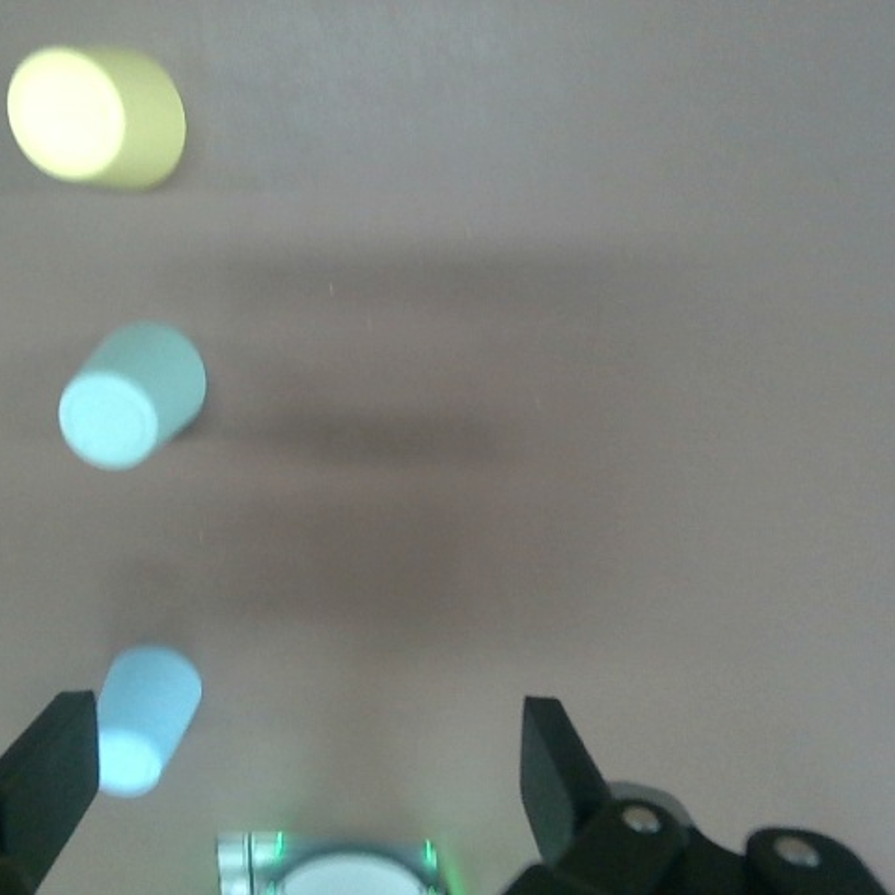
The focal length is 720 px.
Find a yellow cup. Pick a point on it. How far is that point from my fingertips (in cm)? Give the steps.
Where the fingertips would meet: at (317, 713), depth: about 16.4 cm
Yellow cup: at (96, 116), depth: about 34.0 cm
Ahead = object depth - fingertip depth = 34.0 - 16.4 = 17.6 cm
Right of the fingertips: about -11.7 cm
Down from the fingertips: about -21.8 cm
Distance = sqrt(ahead^2 + right^2 + down^2) = sqrt(17.6^2 + (-11.7)^2 + (-21.8)^2) = 30.4 cm
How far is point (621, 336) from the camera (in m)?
0.458
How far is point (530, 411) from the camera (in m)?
0.478
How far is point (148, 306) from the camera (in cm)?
45.7
